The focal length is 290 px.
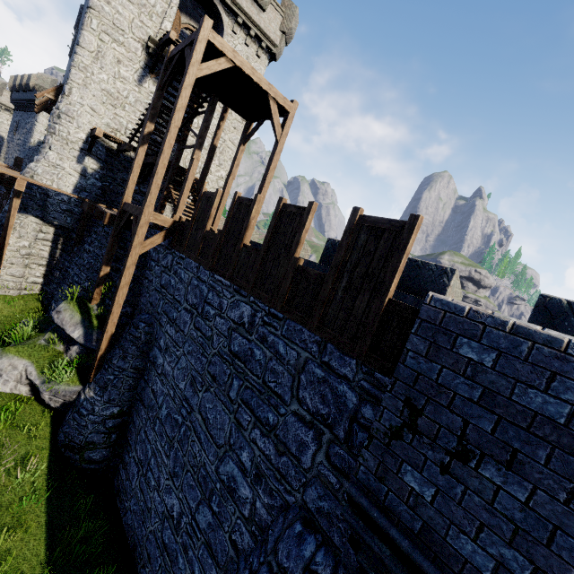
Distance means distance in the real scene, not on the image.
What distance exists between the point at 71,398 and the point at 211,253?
24.0 ft

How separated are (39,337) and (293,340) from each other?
37.1 ft

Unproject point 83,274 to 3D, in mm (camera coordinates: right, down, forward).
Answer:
(-9063, -540, 12805)

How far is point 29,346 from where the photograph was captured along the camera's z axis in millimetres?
10438

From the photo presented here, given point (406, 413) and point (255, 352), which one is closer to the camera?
point (406, 413)

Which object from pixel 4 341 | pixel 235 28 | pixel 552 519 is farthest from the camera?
pixel 235 28

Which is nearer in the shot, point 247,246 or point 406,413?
point 406,413

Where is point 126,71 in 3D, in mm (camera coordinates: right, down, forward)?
(-8738, -11708, 15578)

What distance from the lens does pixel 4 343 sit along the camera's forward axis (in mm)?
11492

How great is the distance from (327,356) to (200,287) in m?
4.73

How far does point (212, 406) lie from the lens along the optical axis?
21.7ft

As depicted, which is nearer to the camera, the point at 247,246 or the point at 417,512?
the point at 417,512

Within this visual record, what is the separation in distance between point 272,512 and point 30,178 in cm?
1836

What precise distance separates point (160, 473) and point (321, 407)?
5.80 meters

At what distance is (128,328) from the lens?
9.93 m

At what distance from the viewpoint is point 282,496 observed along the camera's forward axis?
4.76 m

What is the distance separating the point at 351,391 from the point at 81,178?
17.7m

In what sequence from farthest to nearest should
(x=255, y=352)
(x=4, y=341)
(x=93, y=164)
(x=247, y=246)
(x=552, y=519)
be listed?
1. (x=93, y=164)
2. (x=4, y=341)
3. (x=247, y=246)
4. (x=255, y=352)
5. (x=552, y=519)

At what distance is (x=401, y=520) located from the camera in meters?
3.05

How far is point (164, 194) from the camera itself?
14203mm

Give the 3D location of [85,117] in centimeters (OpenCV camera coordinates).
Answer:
(-1034, -873, 1473)

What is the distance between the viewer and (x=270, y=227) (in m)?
6.23

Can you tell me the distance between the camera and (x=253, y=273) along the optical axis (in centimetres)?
633
